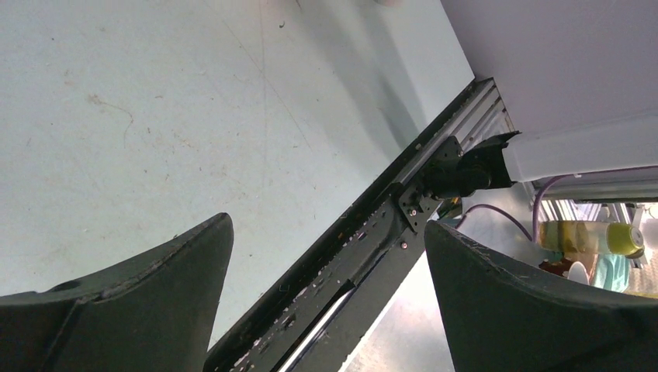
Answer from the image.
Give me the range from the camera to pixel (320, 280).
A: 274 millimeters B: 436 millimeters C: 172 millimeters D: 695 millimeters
B
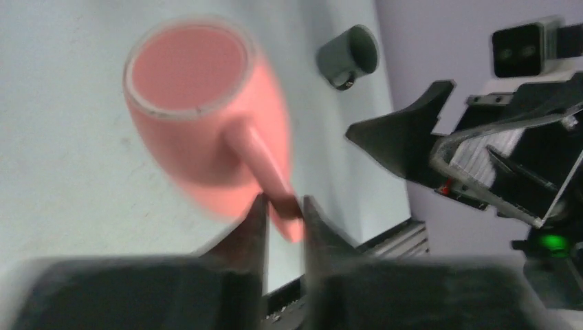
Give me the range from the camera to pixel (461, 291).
32 millimeters
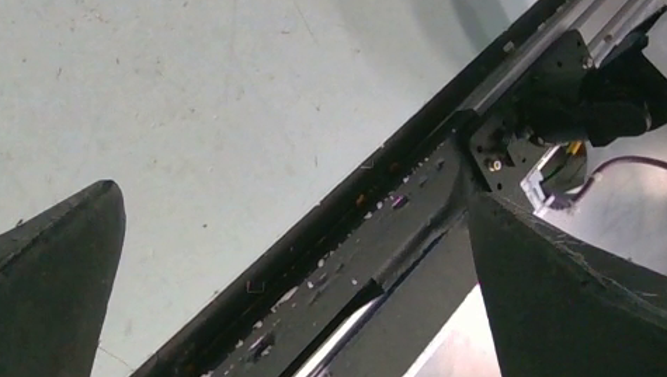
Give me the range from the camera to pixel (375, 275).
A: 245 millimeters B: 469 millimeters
B
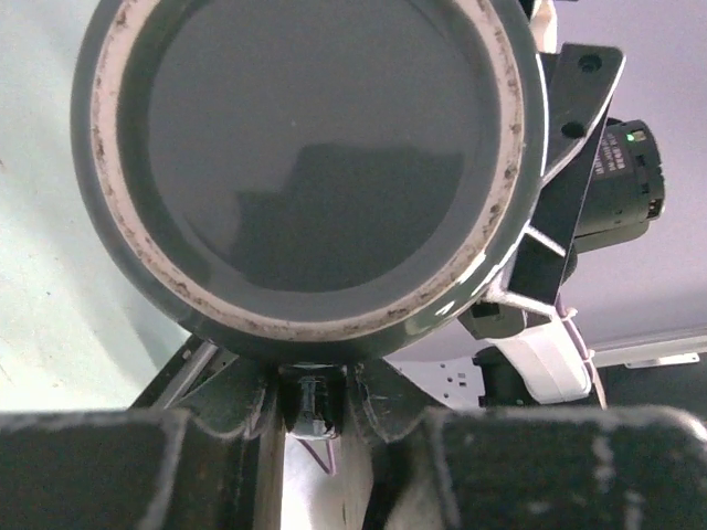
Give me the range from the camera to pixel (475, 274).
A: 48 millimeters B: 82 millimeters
B
